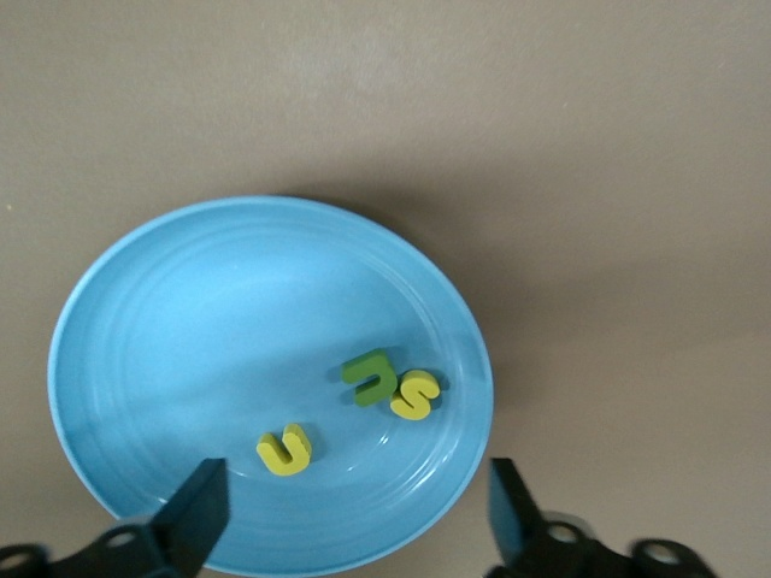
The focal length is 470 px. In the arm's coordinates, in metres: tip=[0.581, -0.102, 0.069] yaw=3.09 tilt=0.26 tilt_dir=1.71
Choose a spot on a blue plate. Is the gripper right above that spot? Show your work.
Blue plate: pixel (207, 334)
Going straight down, the gripper lands at: (360, 380)
Offset right in the image ≈ -0.070 m
Offset up in the image ≈ 0.024 m
Image right, in the arm's axes = (cos(yaw), sin(yaw)) = (cos(3.09), sin(3.09)) = (-0.999, 0.052)
Image up, in the arm's axes = (-sin(yaw), cos(yaw)) = (-0.052, -0.999)
Move = offset right · image right + offset up · image up = -0.070 · (-0.999, 0.052) + 0.024 · (-0.052, -0.999) = (0.069, -0.028) m
New position = tip + move = (0.581, -0.102) + (0.069, -0.028) = (0.650, -0.130) m
Length of the move = √(0.069² + (-0.028)²) = 0.074 m
Lined up (within 0.02 m)? 0.074 ≥ 0.02, so no
